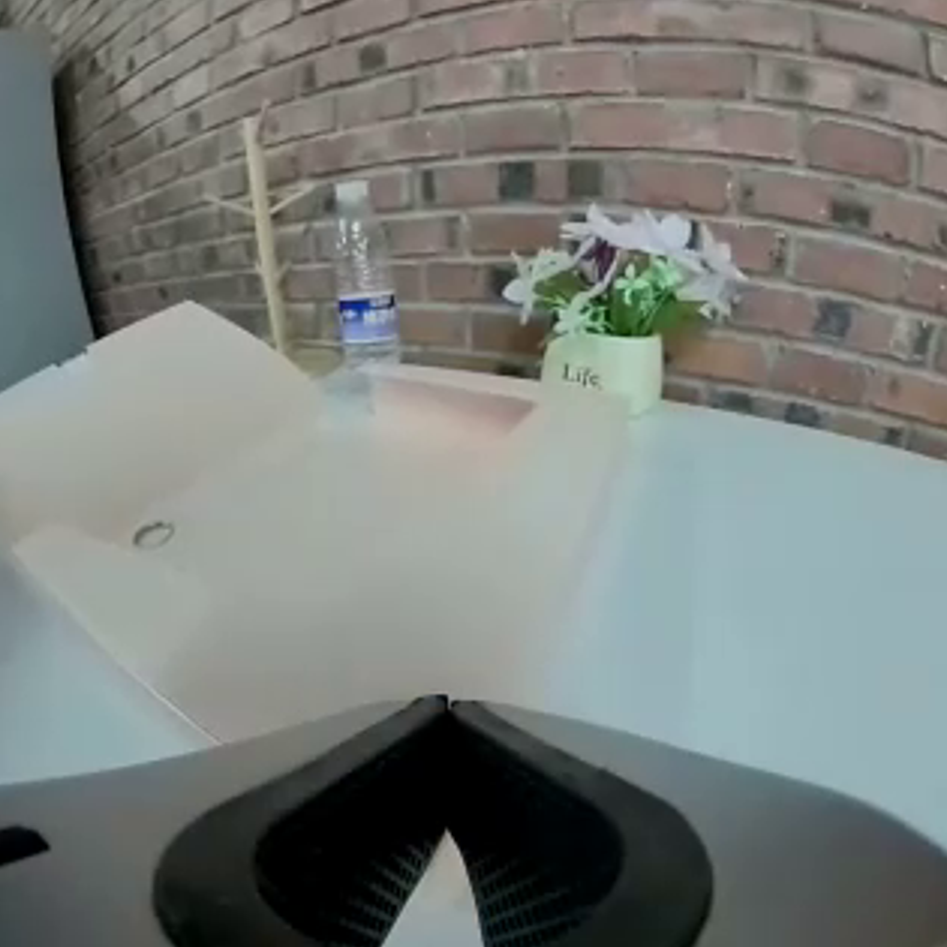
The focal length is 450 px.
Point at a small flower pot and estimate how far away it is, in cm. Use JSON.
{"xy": [623, 368], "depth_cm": 40.9}
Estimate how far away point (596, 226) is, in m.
0.36
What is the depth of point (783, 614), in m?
0.21
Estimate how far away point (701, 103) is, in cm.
33.5
